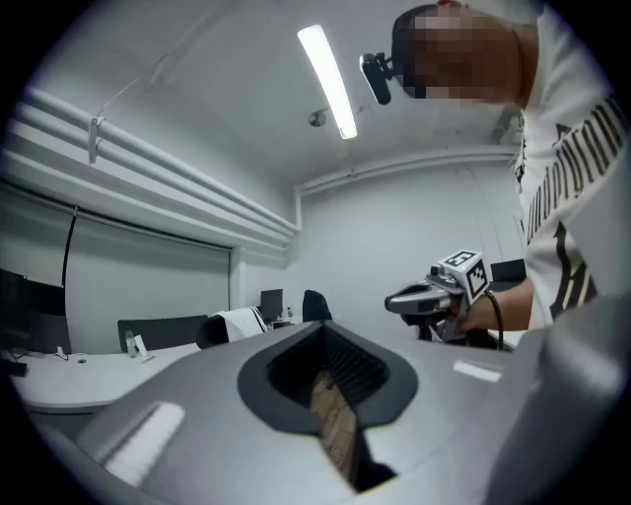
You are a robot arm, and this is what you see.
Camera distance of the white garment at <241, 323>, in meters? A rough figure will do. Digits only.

0.51

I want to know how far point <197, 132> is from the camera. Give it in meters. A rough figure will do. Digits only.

1.11

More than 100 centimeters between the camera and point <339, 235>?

yes

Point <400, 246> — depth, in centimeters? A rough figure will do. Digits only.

190

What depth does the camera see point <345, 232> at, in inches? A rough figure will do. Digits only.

89

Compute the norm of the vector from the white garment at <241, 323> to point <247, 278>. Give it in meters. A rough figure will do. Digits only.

1.42

